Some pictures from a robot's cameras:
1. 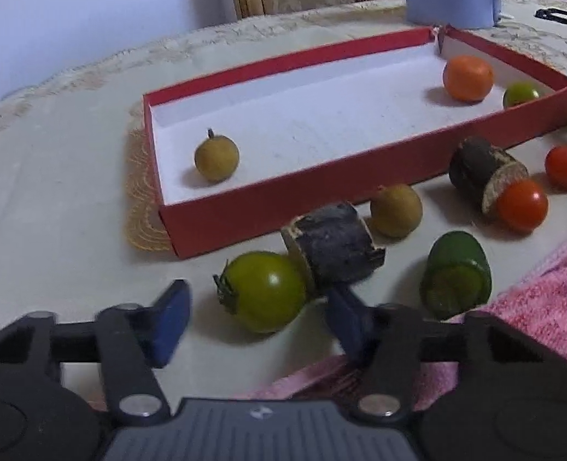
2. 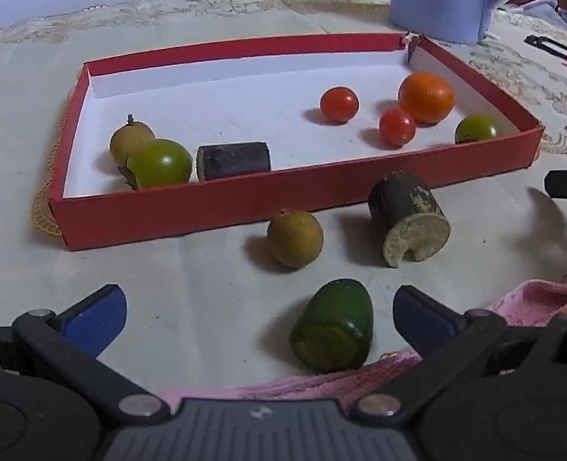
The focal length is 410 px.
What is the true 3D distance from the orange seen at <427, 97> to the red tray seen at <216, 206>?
186 millimeters.
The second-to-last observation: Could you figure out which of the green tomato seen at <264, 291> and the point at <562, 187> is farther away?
The point at <562, 187>.
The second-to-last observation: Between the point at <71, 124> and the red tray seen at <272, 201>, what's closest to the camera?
The red tray seen at <272, 201>.
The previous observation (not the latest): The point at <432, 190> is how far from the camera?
226 millimeters.
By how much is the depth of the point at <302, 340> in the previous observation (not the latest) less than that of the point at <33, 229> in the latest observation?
36 millimeters.
